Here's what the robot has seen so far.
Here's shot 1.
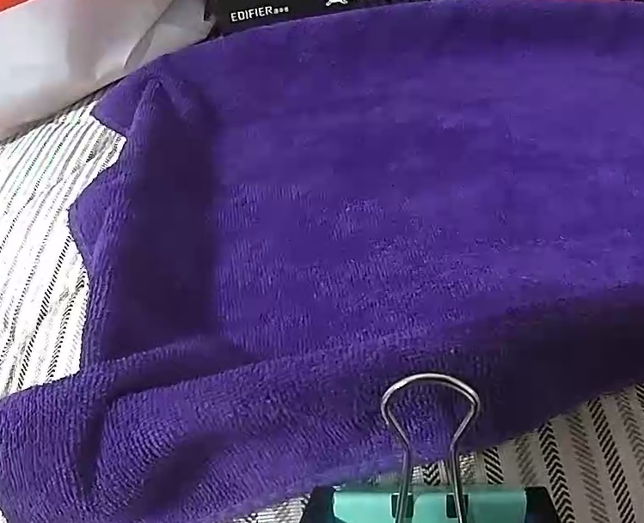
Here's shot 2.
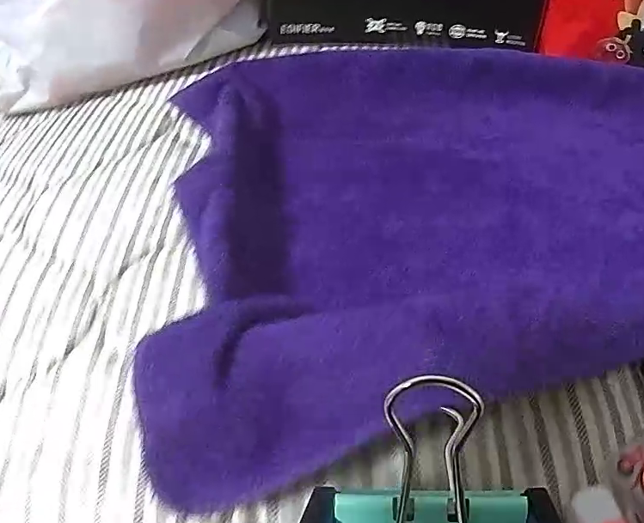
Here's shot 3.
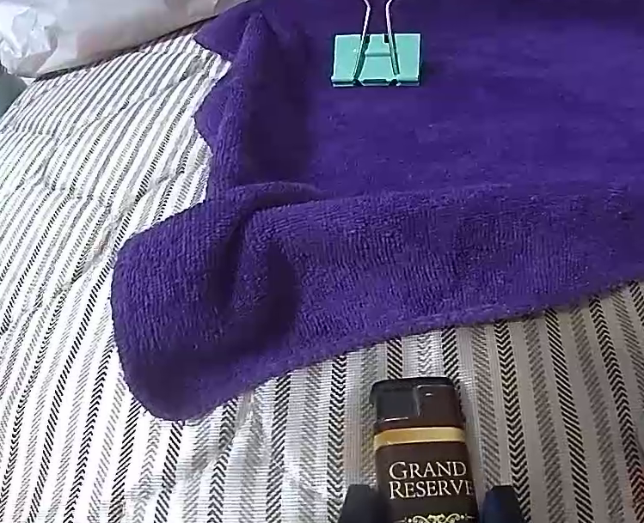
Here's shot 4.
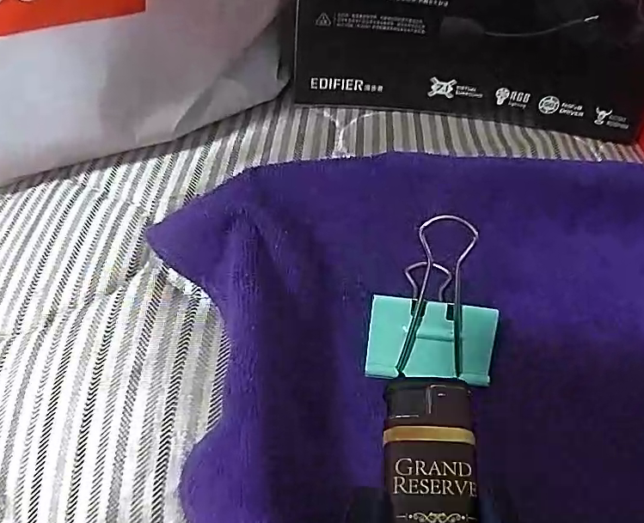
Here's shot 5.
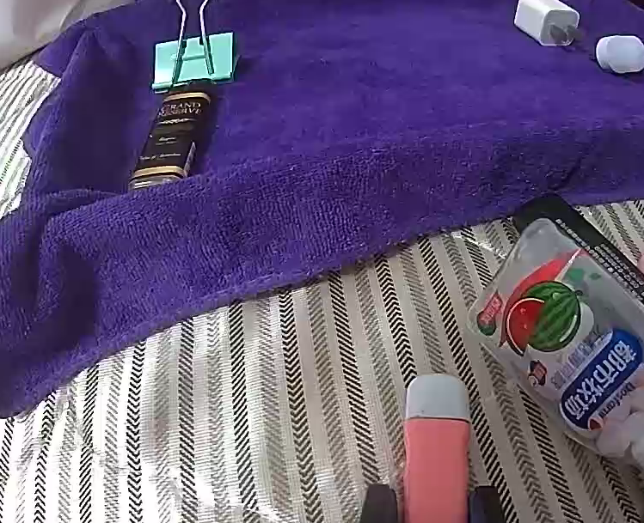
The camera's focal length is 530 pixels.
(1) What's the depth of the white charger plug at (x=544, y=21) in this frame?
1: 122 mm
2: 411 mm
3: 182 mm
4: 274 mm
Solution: 4
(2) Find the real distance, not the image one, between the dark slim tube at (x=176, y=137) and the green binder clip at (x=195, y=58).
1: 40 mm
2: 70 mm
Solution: 2
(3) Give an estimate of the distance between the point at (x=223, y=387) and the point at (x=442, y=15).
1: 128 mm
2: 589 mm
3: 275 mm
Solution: 3
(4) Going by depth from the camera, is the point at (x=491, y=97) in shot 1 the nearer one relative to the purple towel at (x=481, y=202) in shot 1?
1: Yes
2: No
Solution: 2
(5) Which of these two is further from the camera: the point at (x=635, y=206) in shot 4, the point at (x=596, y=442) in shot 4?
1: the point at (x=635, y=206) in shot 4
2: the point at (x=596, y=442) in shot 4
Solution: 1
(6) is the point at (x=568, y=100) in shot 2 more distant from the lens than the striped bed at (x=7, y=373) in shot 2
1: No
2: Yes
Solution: 2
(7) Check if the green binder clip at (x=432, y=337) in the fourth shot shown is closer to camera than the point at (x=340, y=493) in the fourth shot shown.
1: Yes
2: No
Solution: 2
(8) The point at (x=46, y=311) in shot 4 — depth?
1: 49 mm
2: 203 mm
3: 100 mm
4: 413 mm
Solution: 2
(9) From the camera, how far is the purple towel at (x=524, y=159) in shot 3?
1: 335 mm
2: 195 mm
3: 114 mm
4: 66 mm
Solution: 2
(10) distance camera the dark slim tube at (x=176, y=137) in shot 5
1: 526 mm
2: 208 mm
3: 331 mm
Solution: 2
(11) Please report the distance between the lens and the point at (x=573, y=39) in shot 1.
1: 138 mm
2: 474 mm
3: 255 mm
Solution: 3
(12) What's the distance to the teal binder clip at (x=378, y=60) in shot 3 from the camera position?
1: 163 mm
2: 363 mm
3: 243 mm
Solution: 3
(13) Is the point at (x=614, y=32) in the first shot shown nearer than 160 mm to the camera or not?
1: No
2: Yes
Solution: 1
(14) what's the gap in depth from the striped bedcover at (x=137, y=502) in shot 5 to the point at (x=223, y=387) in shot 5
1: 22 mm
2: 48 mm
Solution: 1
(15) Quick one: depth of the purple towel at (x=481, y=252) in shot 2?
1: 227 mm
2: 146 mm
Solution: 1
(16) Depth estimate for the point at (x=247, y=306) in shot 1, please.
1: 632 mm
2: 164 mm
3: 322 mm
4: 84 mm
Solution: 2
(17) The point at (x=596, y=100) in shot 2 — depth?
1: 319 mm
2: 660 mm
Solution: 1
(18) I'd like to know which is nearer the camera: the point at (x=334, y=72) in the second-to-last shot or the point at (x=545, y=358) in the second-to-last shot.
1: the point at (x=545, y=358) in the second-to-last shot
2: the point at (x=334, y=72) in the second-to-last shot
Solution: 1
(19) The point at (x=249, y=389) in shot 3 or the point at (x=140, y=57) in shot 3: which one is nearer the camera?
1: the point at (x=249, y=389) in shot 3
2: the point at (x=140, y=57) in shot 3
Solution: 1
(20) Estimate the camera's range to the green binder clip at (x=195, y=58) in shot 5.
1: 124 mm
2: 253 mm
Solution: 2
